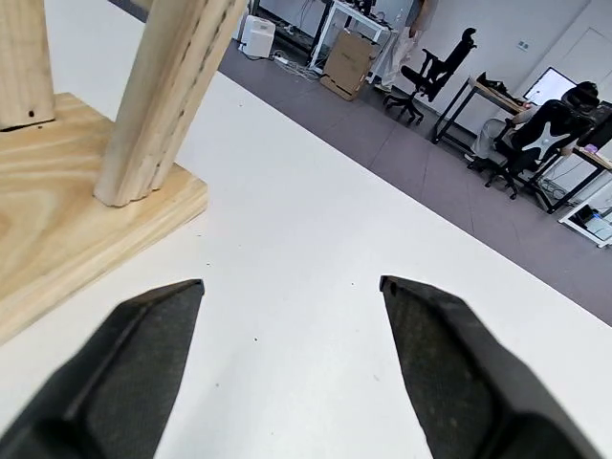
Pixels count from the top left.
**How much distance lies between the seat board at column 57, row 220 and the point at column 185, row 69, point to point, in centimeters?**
10.6

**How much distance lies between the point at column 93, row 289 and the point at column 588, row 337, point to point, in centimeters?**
45.4

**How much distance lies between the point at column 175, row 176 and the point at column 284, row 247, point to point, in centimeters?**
9.4

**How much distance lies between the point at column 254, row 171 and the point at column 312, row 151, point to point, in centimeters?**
10.0

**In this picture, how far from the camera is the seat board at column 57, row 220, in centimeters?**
15.7

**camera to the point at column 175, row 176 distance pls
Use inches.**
8.2

